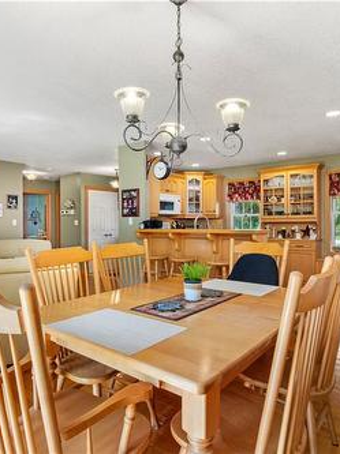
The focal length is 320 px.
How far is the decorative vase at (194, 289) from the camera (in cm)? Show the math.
Edge pixels: (192, 280), (192, 301)
True size: about 11.3 cm
Size in pixels = 301 - 280 = 21 px
Distance from the camera = focal length * true size / size in pixels = 320 * 11.3 / 21 = 172.2 cm
